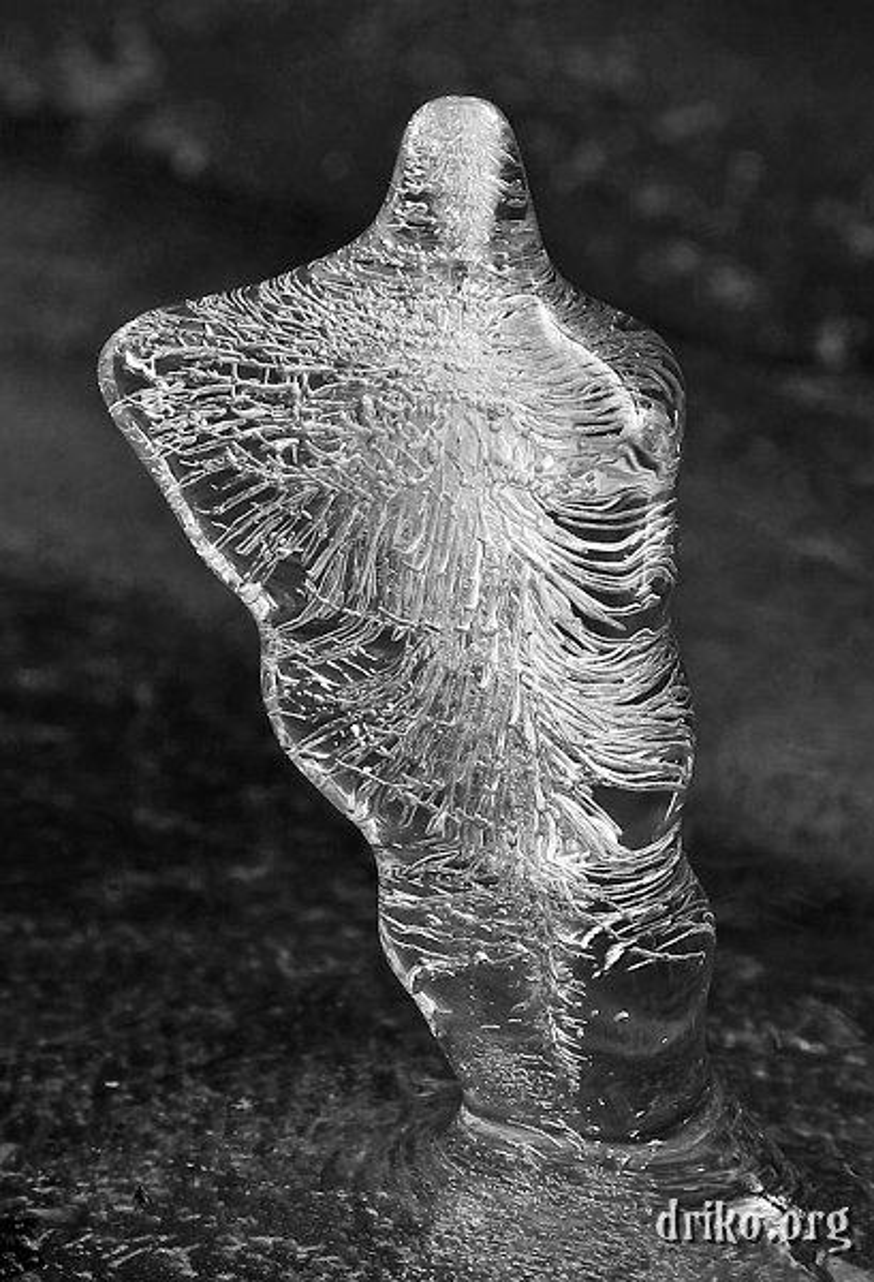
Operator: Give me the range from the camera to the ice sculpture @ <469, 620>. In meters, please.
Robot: Its depth is about 0.617 meters.
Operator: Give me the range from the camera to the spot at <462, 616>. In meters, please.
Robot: Its depth is about 0.617 meters.
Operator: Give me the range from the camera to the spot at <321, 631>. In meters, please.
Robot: Its depth is about 0.628 meters.
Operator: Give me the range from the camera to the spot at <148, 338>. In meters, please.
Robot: Its depth is about 0.622 meters.
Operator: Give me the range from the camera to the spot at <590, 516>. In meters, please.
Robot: Its depth is about 0.603 meters.
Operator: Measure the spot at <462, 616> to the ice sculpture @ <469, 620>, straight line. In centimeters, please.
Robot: 0.1 centimeters or so.
